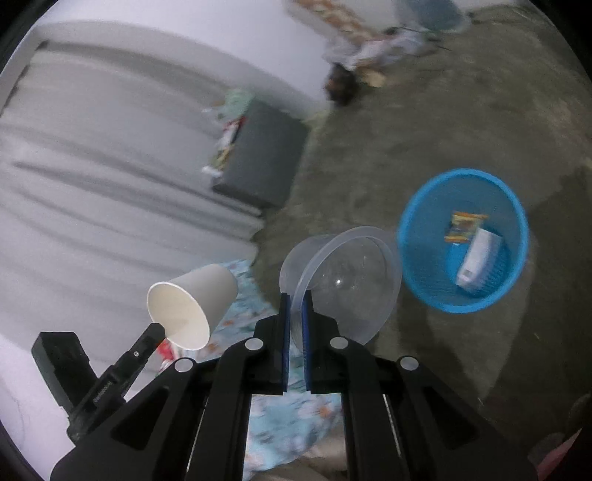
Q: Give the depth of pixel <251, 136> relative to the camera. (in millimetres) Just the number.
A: 1094
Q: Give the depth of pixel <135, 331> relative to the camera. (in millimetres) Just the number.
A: 1091
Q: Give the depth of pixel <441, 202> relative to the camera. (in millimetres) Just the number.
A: 391
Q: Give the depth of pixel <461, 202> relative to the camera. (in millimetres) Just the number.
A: 375
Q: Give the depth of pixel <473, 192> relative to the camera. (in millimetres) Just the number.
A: 327
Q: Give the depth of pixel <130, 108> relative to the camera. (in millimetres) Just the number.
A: 915
